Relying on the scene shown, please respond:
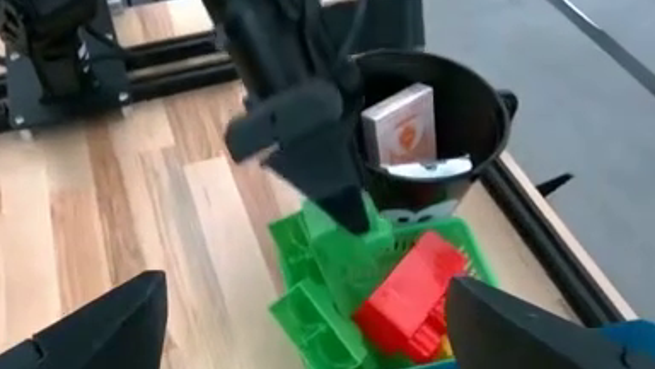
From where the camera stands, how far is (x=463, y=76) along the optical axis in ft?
1.598

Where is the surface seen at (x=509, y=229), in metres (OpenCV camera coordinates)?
(0.162, 0.041, 0.524)

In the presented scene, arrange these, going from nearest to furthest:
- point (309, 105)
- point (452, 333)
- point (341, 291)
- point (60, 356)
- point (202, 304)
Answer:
point (60, 356), point (452, 333), point (309, 105), point (341, 291), point (202, 304)

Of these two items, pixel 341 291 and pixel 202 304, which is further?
pixel 202 304

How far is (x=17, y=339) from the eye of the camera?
413 mm

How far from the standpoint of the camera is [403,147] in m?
0.513

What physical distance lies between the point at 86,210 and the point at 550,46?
2.037 meters

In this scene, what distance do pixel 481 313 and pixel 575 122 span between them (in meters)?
1.999

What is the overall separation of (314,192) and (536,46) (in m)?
2.048

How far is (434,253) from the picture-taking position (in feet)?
1.400

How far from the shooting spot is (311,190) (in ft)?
1.089

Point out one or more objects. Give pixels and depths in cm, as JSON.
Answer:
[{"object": "card pack", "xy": [403, 122], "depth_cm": 49.8}, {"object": "black cup", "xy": [446, 108], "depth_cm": 50.8}]

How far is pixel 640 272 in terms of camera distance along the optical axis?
1574mm

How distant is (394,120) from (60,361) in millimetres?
444

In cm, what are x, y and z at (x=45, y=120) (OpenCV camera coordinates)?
(-28.9, -6.6, 53.7)

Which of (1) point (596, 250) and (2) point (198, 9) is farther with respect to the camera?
(1) point (596, 250)

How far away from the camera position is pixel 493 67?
6.778 feet

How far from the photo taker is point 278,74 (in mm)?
312
